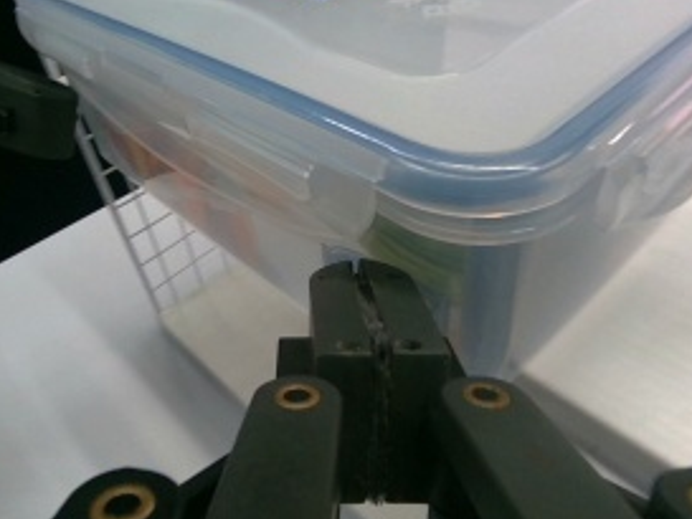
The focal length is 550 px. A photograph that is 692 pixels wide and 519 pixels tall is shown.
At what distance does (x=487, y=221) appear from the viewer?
0.093 meters

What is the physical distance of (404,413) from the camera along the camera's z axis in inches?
3.07

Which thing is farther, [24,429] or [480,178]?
[24,429]

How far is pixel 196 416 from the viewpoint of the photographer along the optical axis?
1.189ft

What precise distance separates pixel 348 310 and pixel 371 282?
12 mm

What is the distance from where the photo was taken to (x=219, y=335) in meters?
0.395

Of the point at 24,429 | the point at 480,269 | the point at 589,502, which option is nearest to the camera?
the point at 589,502

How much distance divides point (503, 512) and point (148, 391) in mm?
369

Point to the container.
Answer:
(432, 87)

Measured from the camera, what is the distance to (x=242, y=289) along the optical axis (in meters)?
0.428

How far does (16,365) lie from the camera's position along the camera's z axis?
406mm

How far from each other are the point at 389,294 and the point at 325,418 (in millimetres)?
34

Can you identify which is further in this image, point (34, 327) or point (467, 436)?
point (34, 327)

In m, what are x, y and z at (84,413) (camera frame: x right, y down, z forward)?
(-0.183, 0.108, 0.370)

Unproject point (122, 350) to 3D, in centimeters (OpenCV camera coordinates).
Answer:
(-17.1, 7.0, 41.0)

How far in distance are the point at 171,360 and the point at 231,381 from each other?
0.063m

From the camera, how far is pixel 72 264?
0.490 metres

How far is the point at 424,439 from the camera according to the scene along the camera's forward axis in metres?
0.078
